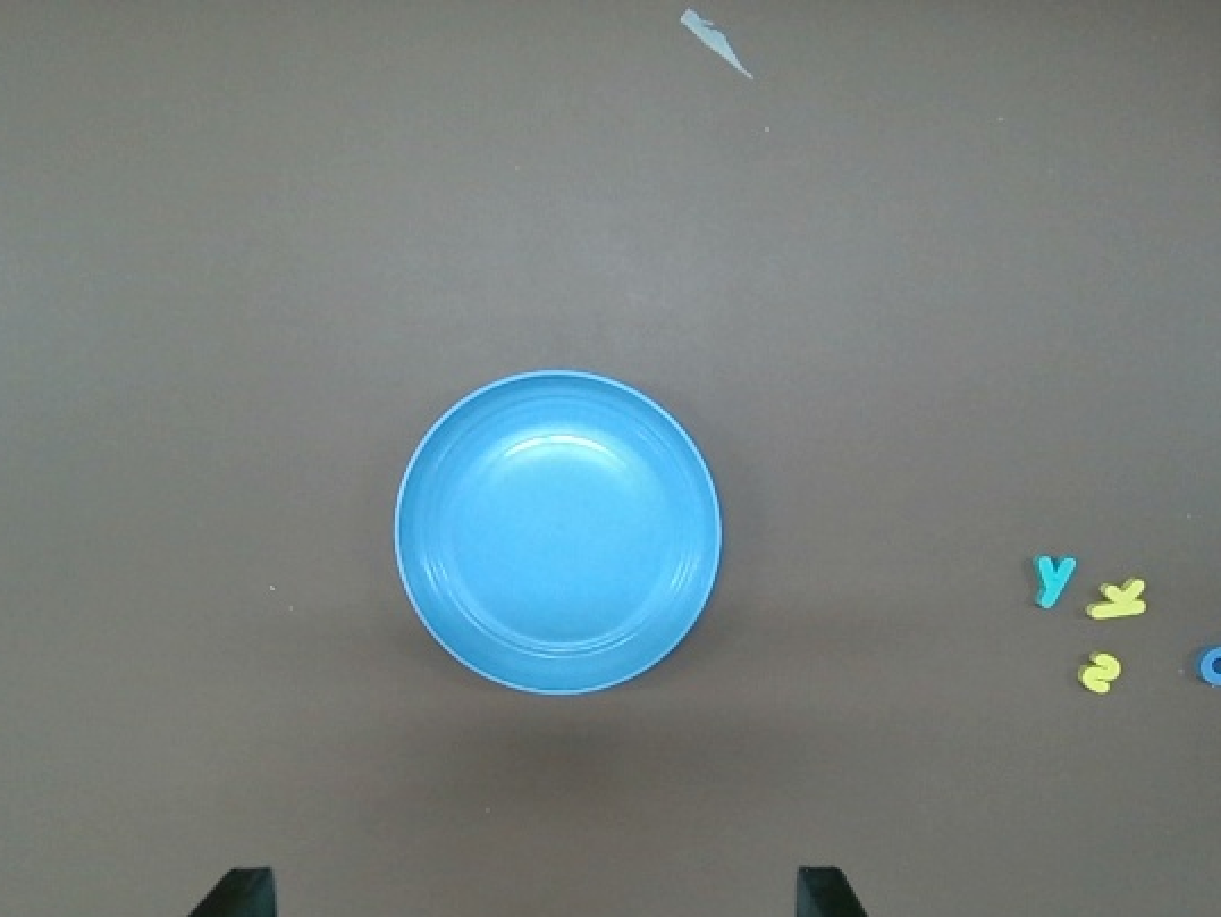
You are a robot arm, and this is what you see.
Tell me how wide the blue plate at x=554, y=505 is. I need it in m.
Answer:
0.196 m
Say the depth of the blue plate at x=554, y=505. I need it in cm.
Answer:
54.6 cm
